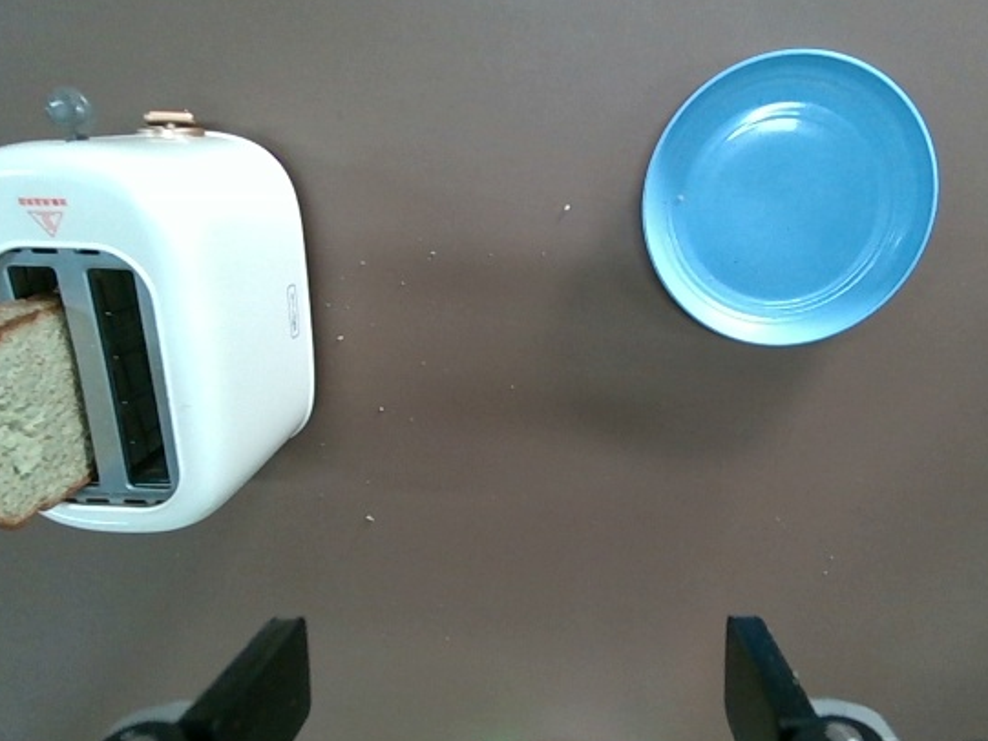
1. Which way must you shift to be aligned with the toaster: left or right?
The toaster lies to the gripper's left.
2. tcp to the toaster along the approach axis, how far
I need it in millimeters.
Along the gripper's pointing direction, the toaster lies ahead of the fingertips by 204 mm.
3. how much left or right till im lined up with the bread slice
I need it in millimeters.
Measured sideways from the fingers, the position of the bread slice is 266 mm left.
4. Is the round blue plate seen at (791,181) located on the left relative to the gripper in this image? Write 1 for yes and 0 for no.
0
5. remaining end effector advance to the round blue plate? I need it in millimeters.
The remaining forward travel before the fingers are even with the round blue plate is 342 mm.
